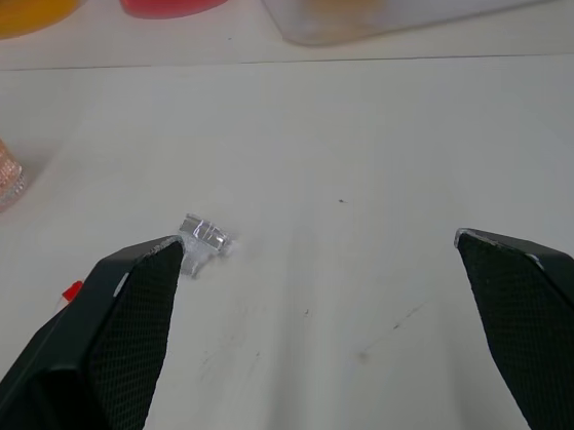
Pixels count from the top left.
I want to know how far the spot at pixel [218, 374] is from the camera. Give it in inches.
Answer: 7.1 inches from the camera.
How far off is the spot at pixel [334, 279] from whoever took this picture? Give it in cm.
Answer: Looks like 20.9 centimetres.
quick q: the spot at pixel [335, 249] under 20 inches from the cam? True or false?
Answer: True.
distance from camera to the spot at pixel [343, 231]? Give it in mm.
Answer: That's 230 millimetres.
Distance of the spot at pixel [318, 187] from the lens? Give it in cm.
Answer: 25.5 centimetres from the camera.
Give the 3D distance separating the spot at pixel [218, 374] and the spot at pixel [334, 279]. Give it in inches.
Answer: roughly 2.9 inches
